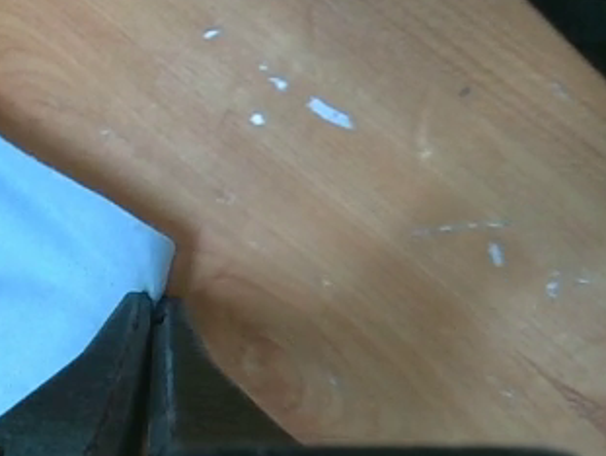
- estimated 3D distance, the spot at 100,431 to the spot at 497,158: 9 centimetres
- the spot at 497,158 camera distance: 14 centimetres
- direct distance the spot at 353,386–the spot at 605,285: 5 centimetres
- closest between the spot at 100,431 and the spot at 532,312: The spot at 100,431
- lens-to-spot at 353,386 distance: 15 centimetres
